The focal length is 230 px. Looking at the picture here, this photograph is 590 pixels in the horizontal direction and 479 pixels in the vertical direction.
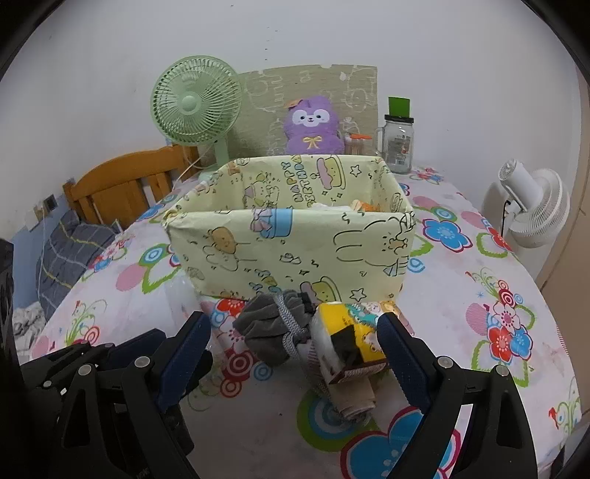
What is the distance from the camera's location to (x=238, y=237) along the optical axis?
156 millimetres

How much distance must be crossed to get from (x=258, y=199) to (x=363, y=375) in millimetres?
249

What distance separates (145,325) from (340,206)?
10.57 inches

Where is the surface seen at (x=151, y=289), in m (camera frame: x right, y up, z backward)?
(-0.174, -0.045, -0.237)

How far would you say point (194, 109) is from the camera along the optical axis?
0.363 metres

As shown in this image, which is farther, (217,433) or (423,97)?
(423,97)

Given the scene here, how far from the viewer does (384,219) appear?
0.431ft

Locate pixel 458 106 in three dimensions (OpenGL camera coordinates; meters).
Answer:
(0.488, 0.433, -0.431)

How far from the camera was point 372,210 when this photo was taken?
8.43 inches

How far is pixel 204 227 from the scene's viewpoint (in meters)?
0.154

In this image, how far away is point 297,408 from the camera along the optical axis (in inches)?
5.12

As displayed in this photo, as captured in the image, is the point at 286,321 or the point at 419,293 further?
the point at 419,293

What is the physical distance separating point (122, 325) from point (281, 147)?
597 mm

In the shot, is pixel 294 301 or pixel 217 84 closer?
pixel 294 301

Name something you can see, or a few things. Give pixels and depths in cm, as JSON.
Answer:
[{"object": "patterned box", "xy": [295, 251], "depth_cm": 15.8}, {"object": "grey drawstring pouch", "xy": [275, 328], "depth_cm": 15.3}, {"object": "table", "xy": [461, 295], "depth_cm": 18.5}]

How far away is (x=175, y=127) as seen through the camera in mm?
391

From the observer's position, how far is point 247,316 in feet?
0.536

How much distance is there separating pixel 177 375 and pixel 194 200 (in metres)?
0.170
